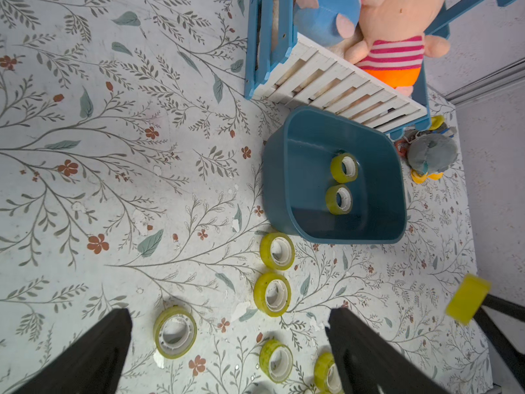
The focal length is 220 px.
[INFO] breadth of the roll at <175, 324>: 4.7 centimeters
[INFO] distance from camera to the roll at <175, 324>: 24.2 centimeters
